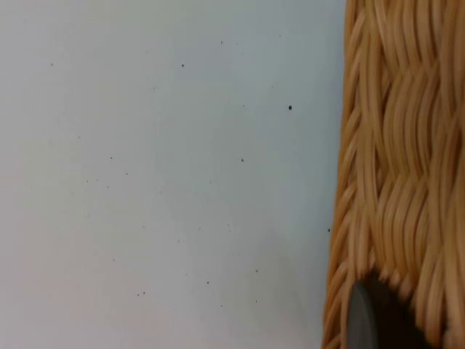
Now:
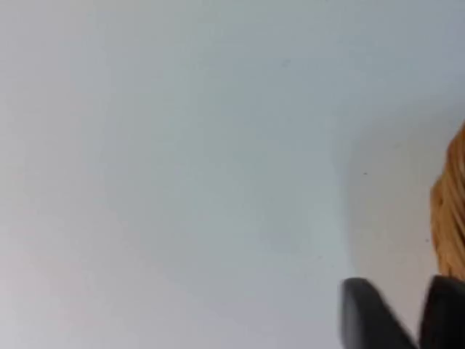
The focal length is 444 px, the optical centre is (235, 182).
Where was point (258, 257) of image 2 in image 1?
[29, 141]
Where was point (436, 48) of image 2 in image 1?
out of view
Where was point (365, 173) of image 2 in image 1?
[188, 64]
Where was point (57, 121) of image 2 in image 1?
out of view
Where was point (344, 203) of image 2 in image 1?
[160, 94]
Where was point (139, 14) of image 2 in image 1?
out of view
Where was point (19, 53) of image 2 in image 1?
out of view
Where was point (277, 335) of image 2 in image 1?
[45, 256]
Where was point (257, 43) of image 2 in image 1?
out of view
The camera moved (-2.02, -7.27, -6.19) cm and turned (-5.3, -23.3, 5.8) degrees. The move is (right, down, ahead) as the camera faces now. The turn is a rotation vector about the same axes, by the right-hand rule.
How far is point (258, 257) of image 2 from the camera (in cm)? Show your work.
Match in image 1: (29, 141)
Lens distortion: small
Without the rotation = (29, 141) rotated by (5.3, 23.3, -5.8) degrees = (217, 115)
Disparity in y = 115 - 257 = -142 px
Pixels from centre = 115 - 182 = -67 px
Depth = (focal length * move down - pixels from centre * move ahead) / disparity = (444 * (-7.27) - (-67) * (-6.19)) / (-142) = (-3227.88 - 414.73) / (-142) = -3642.61 / (-142) = 25.7 cm
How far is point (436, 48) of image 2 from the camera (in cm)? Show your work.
Match in image 1: out of view, so can't triangulate
Depth: about 26.9 cm
